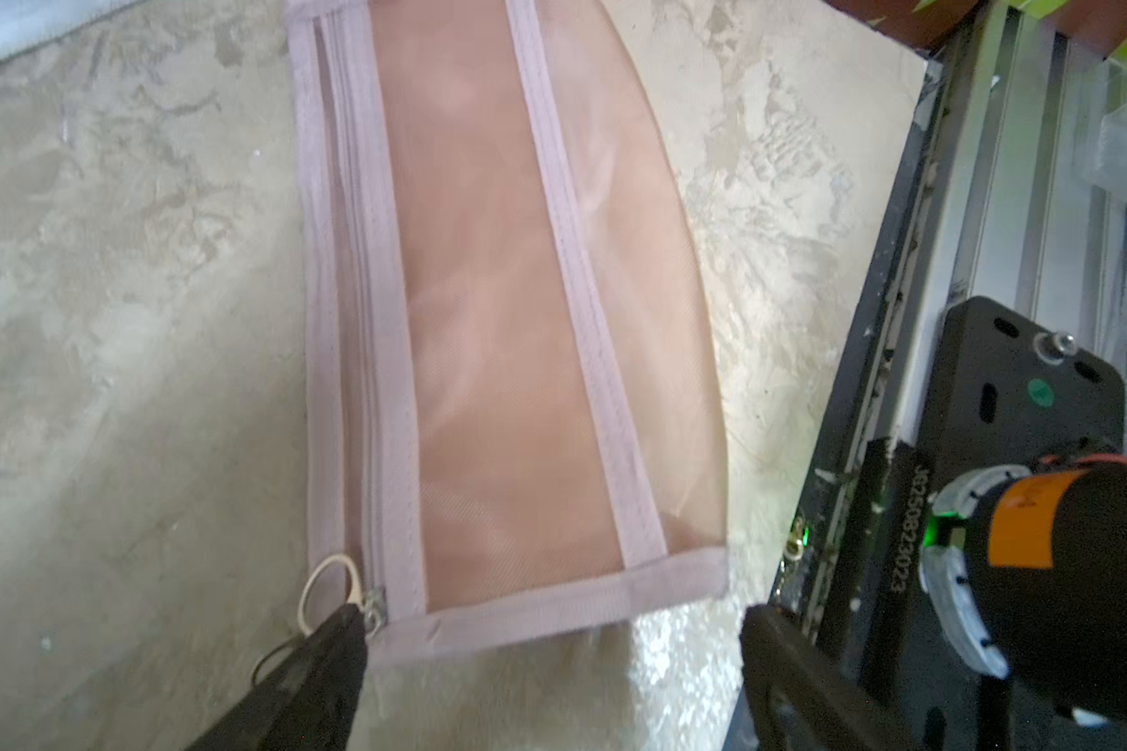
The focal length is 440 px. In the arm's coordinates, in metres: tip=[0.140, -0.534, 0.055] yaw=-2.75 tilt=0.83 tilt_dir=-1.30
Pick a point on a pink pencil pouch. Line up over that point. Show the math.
Pink pencil pouch: pixel (507, 303)
Where the gripper would land: (554, 629)
Offset right in the image ~ -0.013 m
Offset up in the image ~ 0.084 m
Image right, in the arm's axes = (cos(yaw), sin(yaw)) = (cos(-2.75), sin(-2.75)) = (-0.924, -0.382)
Image up, in the arm's axes = (-sin(yaw), cos(yaw)) = (0.382, -0.924)
Move = offset right * image right + offset up * image up = -0.013 * (-0.924, -0.382) + 0.084 * (0.382, -0.924) = (0.044, -0.073) m
New position = tip + move = (0.140, -0.534) + (0.044, -0.073) = (0.184, -0.607) m
Distance to move = sqrt(0.044**2 + (-0.073)**2) = 0.085 m
Lined up before moving (within 0.02 m)? 0.085 >= 0.02, so no
